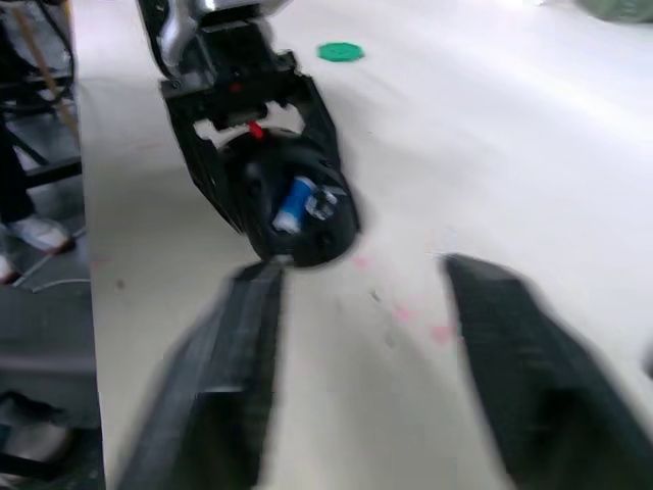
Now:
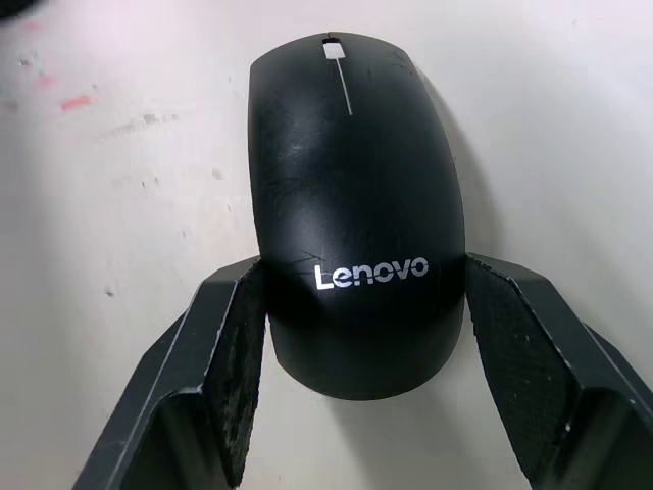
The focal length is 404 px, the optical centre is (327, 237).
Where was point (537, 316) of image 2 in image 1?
on the gripper
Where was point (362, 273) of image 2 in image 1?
out of view
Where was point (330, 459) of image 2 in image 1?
out of view
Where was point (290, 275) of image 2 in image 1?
moved
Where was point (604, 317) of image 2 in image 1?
out of view
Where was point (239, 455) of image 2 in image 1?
on the gripper
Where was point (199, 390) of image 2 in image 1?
on the gripper
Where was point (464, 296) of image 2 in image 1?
on the gripper
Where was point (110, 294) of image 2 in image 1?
out of view
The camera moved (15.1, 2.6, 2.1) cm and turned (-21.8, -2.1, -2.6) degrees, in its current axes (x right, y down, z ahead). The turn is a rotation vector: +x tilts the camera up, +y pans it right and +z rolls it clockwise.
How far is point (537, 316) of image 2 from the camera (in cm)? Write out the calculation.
In image 1: it moves with the camera, so can't triangulate
Estimated depth ≈ 6.4 cm
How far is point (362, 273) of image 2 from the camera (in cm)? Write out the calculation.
In image 1: out of view, so can't triangulate
Estimated depth ≈ 8.6 cm
